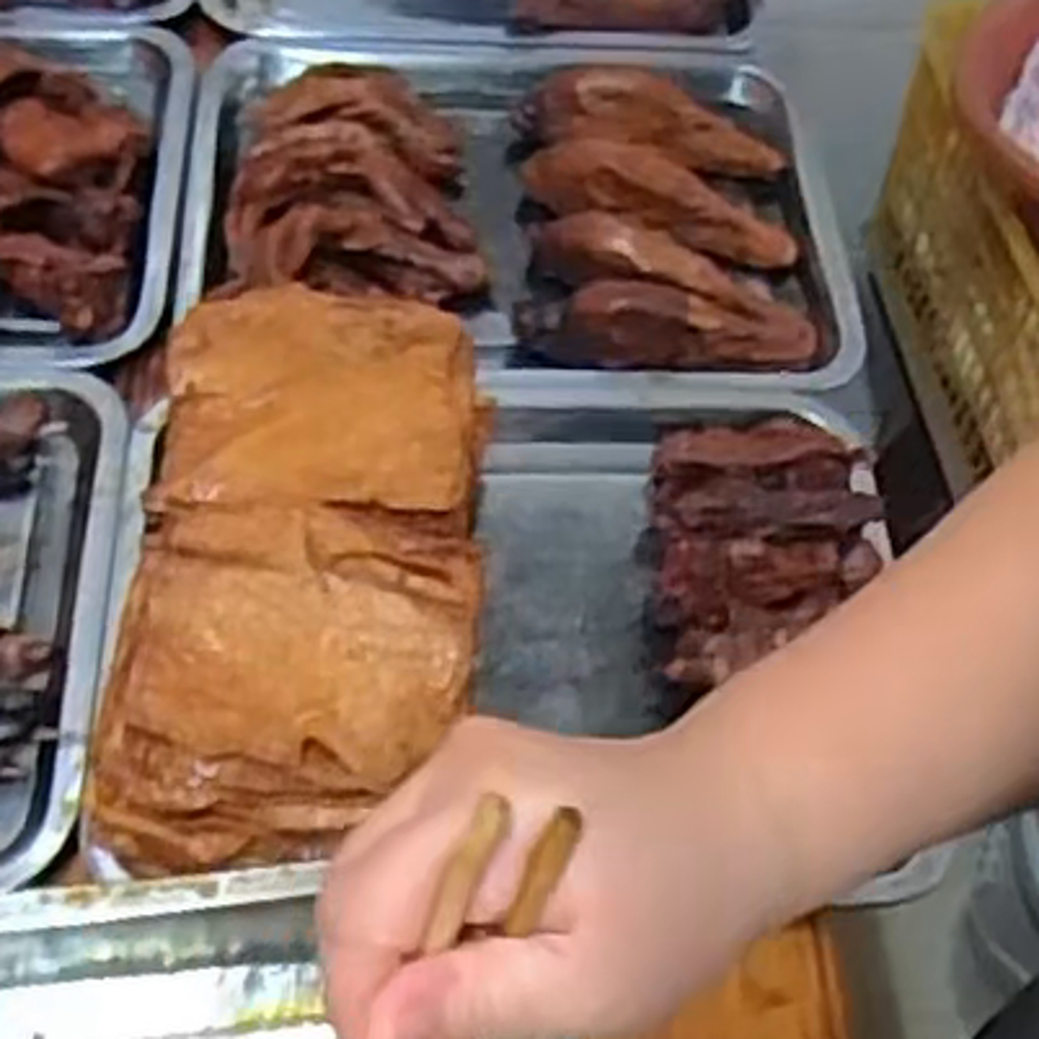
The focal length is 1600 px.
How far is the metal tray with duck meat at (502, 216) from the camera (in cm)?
85.8
